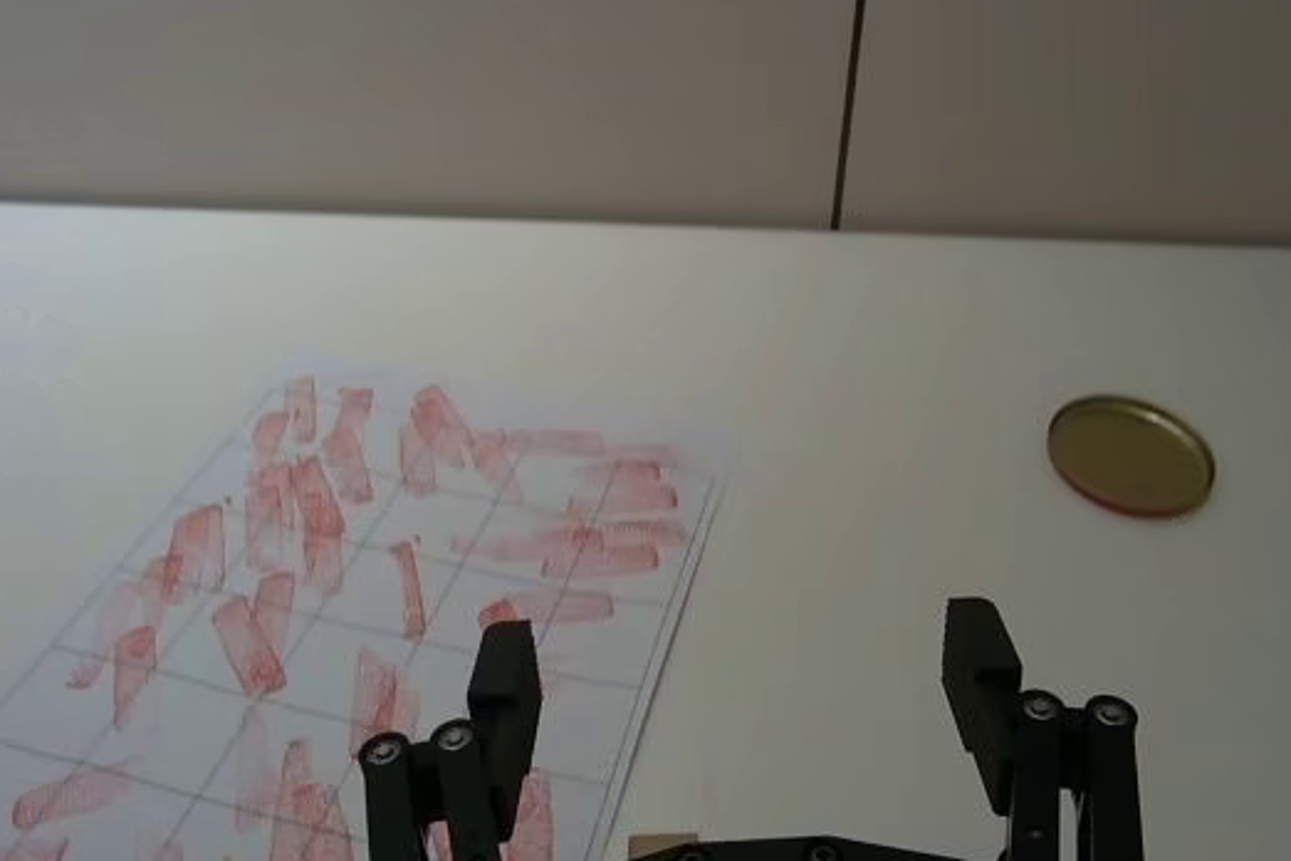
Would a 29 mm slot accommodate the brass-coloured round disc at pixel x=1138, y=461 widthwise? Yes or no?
No.
